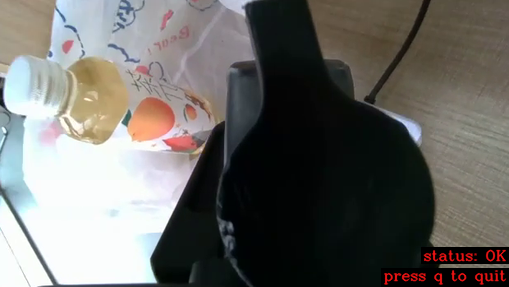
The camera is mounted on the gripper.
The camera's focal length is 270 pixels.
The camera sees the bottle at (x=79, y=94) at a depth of 17.8 cm.
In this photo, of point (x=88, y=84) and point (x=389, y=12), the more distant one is point (x=389, y=12).
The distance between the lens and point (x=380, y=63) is 23.3 cm.
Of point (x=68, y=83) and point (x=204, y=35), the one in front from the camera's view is point (x=68, y=83).
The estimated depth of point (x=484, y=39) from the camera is 20.0 cm.
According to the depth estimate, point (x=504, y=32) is 19.4 cm from the camera.
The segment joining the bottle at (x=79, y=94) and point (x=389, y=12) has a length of 25.7 cm.
